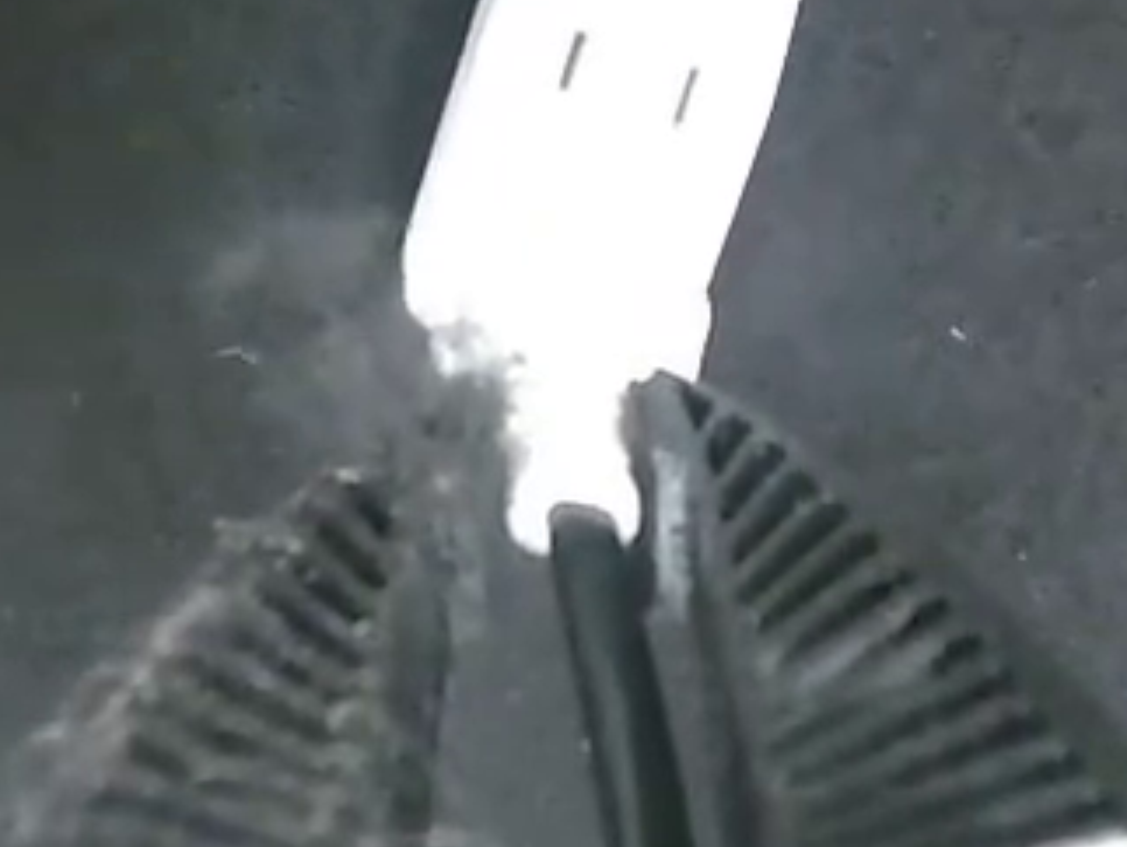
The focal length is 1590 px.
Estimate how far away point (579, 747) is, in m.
0.198
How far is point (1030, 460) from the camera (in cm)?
19.4
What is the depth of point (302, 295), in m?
0.174
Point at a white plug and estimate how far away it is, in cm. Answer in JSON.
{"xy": [638, 5], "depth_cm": 15.0}
